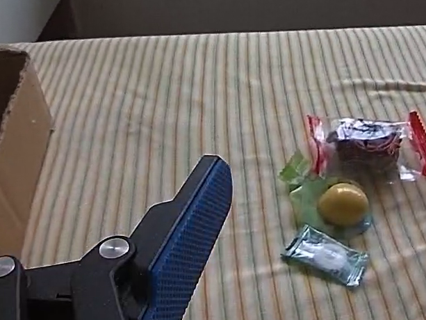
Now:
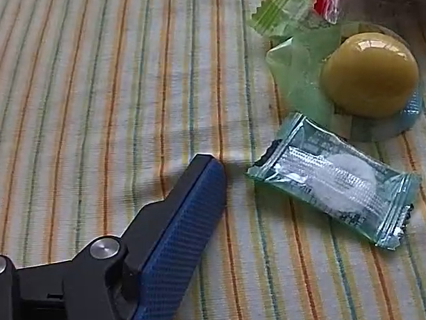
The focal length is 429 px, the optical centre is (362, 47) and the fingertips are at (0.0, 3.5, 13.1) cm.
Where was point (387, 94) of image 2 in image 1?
[352, 213]
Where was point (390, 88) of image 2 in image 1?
[354, 209]
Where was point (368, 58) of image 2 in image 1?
[342, 194]
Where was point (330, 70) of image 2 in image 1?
[322, 202]
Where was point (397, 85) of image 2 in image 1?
[357, 208]
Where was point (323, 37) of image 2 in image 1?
[318, 185]
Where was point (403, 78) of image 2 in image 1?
[361, 205]
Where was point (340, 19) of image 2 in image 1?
[327, 176]
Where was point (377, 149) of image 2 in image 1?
[347, 242]
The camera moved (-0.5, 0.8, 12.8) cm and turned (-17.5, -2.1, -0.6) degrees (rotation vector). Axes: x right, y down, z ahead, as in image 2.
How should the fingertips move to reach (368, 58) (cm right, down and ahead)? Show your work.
Match in image 1: (342, 194)
Lens distortion: too large to triangulate
Depth ≈ 12.4 cm
Right of the camera = (x - centre x) · depth / focal length = (368 - 362) · 12.4 / 429 = 0.2 cm
Down from the camera = (y - centre y) · depth / focal length = (58 - 47) · 12.4 / 429 = 0.3 cm
From the fingertips = (right, down, depth) - fingertips = (0.2, 0.3, 12.4) - (0.0, 3.5, 13.1) = (0.2, -3.2, -0.7) cm
Between the fingers? no
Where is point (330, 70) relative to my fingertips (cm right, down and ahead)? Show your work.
Match in image 1: (322, 202)
Lens distortion: small
With the camera's turn undone = (322, 202) rotated by (17.5, 2.1, 0.6) degrees = (339, 64)
Parallax in x = 339 - 330 = 9 px, too small to triangulate
Depth ≈ 12.8 cm
Right of the camera = (x - centre x) · depth / focal length = (330 - 362) · 12.8 / 429 = -1.0 cm
Down from the camera = (y - centre y) · depth / focal length = (70 - 47) · 12.8 / 429 = 0.7 cm
From the fingertips = (right, down, depth) - fingertips = (-1.0, 0.7, 12.8) - (0.0, 3.5, 13.1) = (-1.0, -2.8, -0.3) cm
Between the fingers? no
